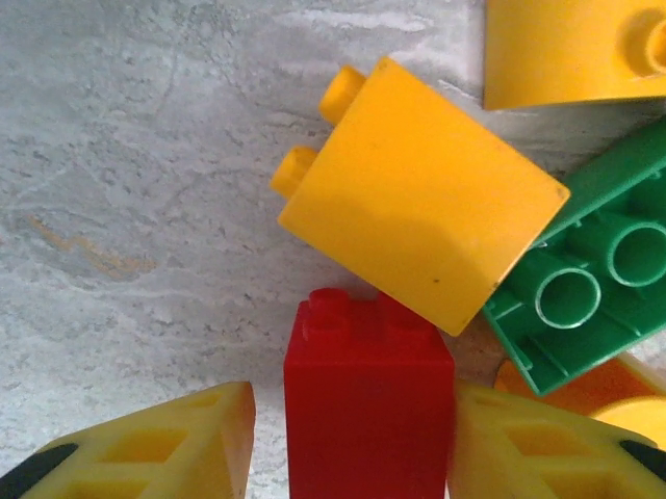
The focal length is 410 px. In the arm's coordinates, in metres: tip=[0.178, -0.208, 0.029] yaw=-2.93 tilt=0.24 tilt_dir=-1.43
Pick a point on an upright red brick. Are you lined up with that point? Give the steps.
Upright red brick: at (369, 400)
Going straight down, the gripper lands at: (343, 403)
Error right in the image ≈ 0.005 m
Error up in the image ≈ 0.009 m
Image right, in the arm's axes = (cos(yaw), sin(yaw)) = (cos(-2.93), sin(-2.93)) = (-0.978, -0.210)
Image up, in the arm's axes = (-sin(yaw), cos(yaw)) = (0.210, -0.978)
Move = error right * image right + error up * image up = 0.005 * (-0.978, -0.210) + 0.009 * (0.210, -0.978) = (-0.003, -0.010) m
Goal = tip + move = (0.178, -0.208) + (-0.003, -0.010) = (0.175, -0.218) m
Distance to move = sqrt((-0.003)^2 + (-0.010)^2) = 0.010 m
Lined up (within 0.02 m)? 0.010 < 0.02, so yes
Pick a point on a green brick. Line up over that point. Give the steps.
Green brick: at (593, 281)
Going straight down, the gripper lands at: (343, 403)
Error right in the image ≈ 0.049 m
Error up in the image ≈ 0.030 m
Image right, in the arm's axes = (cos(yaw), sin(yaw)) = (cos(-2.93), sin(-2.93)) = (-0.978, -0.210)
Image up, in the arm's axes = (-sin(yaw), cos(yaw)) = (0.210, -0.978)
Move = error right * image right + error up * image up = 0.049 * (-0.978, -0.210) + 0.030 * (0.210, -0.978) = (-0.042, -0.040) m
Goal = tip + move = (0.178, -0.208) + (-0.042, -0.040) = (0.136, -0.248) m
Distance to move = sqrt((-0.042)^2 + (-0.040)^2) = 0.058 m
Lined up already (within 0.02 m)? 0.058 >= 0.02, so no
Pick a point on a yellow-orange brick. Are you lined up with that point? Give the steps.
Yellow-orange brick: at (421, 198)
Going straight down, the gripper lands at: (343, 403)
Error right in the image ≈ 0.013 m
Error up in the image ≈ 0.048 m
Image right, in the arm's axes = (cos(yaw), sin(yaw)) = (cos(-2.93), sin(-2.93)) = (-0.978, -0.210)
Image up, in the arm's axes = (-sin(yaw), cos(yaw)) = (0.210, -0.978)
Move = error right * image right + error up * image up = 0.013 * (-0.978, -0.210) + 0.048 * (0.210, -0.978) = (-0.003, -0.050) m
Goal = tip + move = (0.178, -0.208) + (-0.003, -0.050) = (0.175, -0.258) m
Distance to move = sqrt((-0.003)^2 + (-0.050)^2) = 0.050 m
Lined up (within 0.02 m)? 0.050 >= 0.02, so no
